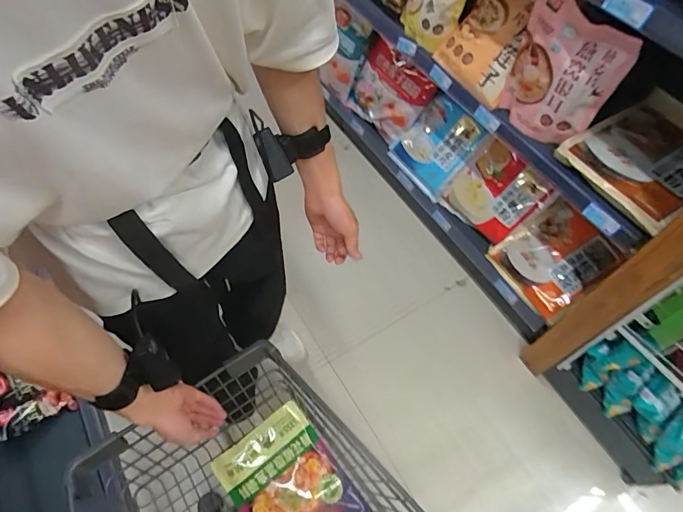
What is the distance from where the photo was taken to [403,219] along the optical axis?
70.18 inches

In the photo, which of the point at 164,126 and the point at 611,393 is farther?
the point at 611,393

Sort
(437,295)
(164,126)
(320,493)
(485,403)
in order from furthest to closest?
1. (437,295)
2. (485,403)
3. (320,493)
4. (164,126)

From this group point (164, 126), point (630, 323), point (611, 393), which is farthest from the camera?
point (611, 393)

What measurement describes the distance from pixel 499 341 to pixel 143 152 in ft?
4.58

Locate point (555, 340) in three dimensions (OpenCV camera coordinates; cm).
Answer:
(62.3, 24.7, 126.5)

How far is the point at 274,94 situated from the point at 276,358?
16.04 inches

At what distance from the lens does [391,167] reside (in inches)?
68.31

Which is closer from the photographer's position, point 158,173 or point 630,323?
point 158,173

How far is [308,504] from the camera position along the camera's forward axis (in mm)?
817

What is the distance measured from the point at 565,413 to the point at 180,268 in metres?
1.29

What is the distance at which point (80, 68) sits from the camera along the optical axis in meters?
0.27

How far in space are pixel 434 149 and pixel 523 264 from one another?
52.6 centimetres

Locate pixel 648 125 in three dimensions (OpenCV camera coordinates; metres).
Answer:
(0.777, -0.331, 1.098)

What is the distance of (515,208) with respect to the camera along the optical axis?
1415mm

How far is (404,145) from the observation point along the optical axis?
1.66 metres

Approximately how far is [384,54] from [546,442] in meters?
1.45

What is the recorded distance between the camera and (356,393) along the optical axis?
136.5 centimetres

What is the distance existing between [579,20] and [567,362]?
2.972 ft

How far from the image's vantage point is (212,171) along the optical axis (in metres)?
0.55

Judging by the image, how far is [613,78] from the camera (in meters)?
0.94

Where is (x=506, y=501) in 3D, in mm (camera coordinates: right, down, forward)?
(489, 728, 1286)

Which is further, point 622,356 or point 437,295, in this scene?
point 437,295
